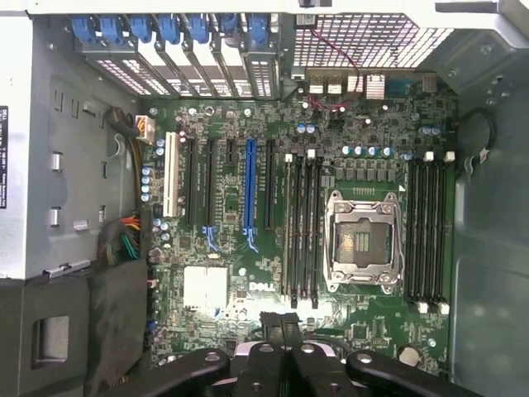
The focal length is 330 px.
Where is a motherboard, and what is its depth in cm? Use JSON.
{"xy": [296, 206], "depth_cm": 33.3}
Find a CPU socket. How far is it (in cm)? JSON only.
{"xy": [362, 243], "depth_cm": 32.9}
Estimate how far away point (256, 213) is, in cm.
33.7
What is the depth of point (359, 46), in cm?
25.7
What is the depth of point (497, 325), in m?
0.26
